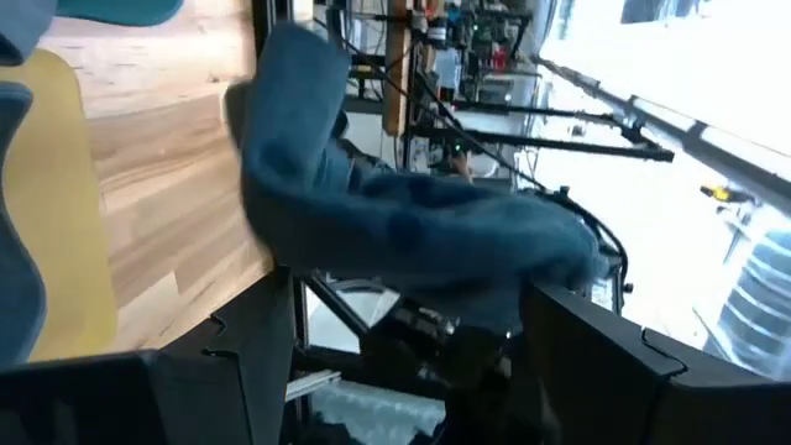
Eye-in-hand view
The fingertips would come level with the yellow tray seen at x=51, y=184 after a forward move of 15 cm.
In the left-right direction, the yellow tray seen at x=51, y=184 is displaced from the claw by 23 cm to the left.
